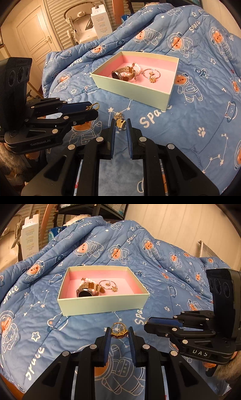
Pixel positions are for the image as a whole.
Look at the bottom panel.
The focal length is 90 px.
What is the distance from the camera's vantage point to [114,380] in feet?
0.352

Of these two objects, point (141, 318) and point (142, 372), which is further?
point (141, 318)

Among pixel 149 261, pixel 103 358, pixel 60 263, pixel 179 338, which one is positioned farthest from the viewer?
pixel 149 261

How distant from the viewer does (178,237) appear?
2.773 feet

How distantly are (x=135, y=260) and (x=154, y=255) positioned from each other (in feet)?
0.434

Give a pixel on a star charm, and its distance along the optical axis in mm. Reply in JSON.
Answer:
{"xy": [114, 289], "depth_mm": 271}

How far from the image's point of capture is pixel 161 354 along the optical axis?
70 mm

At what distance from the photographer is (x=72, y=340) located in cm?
14.0

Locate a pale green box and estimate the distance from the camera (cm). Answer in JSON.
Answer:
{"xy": [104, 302], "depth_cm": 18.3}

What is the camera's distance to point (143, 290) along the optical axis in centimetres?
23.2

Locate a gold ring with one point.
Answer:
(119, 329)

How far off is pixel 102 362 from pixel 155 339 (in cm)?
15.2

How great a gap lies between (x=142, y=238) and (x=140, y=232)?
3.6 centimetres

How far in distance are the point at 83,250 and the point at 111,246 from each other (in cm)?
12.2

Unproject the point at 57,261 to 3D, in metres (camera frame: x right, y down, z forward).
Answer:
(-0.235, -0.166, 0.261)

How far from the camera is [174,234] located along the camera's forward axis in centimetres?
84.0

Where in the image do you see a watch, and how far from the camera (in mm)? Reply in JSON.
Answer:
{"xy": [89, 290], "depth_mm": 191}

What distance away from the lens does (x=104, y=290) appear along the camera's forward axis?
0.744ft

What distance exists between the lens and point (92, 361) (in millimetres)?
64

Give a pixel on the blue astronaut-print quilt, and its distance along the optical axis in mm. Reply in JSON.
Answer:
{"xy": [150, 276], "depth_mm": 407}

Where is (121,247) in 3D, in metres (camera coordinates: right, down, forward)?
(0.006, -0.258, 0.351)

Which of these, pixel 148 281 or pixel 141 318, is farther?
pixel 148 281
